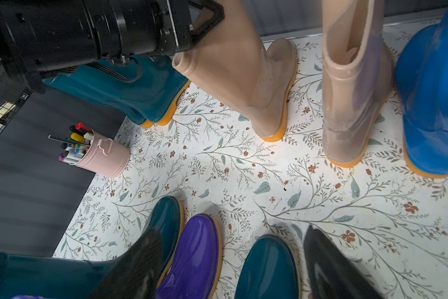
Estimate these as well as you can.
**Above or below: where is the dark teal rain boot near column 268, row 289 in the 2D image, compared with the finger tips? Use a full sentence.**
In the 2D image, the dark teal rain boot near column 268, row 289 is below the finger tips.

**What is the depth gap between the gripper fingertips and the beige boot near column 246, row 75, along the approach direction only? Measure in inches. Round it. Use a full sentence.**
In the gripper's forward direction, the gap from the tips to the beige boot near column 246, row 75 measures 10 in.

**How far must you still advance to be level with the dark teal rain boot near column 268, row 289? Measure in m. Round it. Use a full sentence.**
For the fingertips to be even with the dark teal rain boot near column 268, row 289, the arm must advance 0.10 m.

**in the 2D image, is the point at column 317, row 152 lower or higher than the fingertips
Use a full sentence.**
The point at column 317, row 152 is higher in the 2D image.

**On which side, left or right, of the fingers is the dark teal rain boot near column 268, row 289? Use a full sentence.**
In the photo, the dark teal rain boot near column 268, row 289 is found to the right of the gripper.

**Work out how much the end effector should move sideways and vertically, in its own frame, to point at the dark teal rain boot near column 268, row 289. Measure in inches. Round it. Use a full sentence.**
To center the dark teal rain boot near column 268, row 289 on the tool axis, the gripper moves 2 in to the right and 9 in down.

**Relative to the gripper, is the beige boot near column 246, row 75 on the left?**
no

